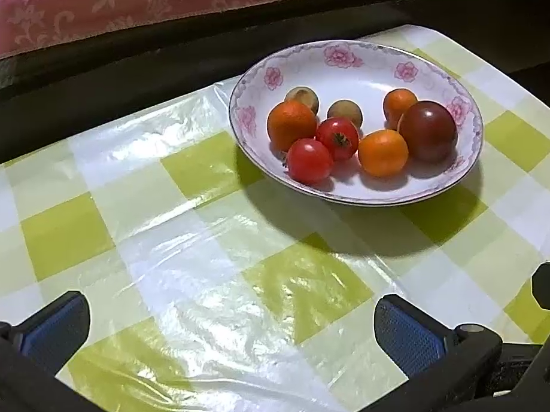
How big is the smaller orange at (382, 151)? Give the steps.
Real size ≈ 3.1 cm
Edge pixels: (375, 131), (391, 176)
Size in pixels = sqrt((391 - 375)^2 + (176 - 131)^2) = 48 px
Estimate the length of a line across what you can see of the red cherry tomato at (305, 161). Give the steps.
Real size ≈ 3.0 cm
Edge pixels: (286, 161), (333, 161)
Size in pixels = 333 - 286 = 47 px
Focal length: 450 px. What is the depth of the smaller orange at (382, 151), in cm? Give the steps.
Depth = focal length * real size / size in pixels = 450 * 3.1 / 48 = 29.1 cm
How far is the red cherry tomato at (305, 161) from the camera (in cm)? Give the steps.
Depth = focal length * real size / size in pixels = 450 * 3.0 / 47 = 28.7 cm
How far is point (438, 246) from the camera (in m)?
0.25
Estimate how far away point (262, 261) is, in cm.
25.9
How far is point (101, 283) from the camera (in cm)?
25.4
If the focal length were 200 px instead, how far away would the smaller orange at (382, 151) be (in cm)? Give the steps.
Depth = focal length * real size / size in pixels = 200 * 3.1 / 48 = 12.9 cm
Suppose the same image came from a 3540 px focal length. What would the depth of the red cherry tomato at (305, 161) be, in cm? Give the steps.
Depth = focal length * real size / size in pixels = 3540 * 3.0 / 47 = 226.0 cm
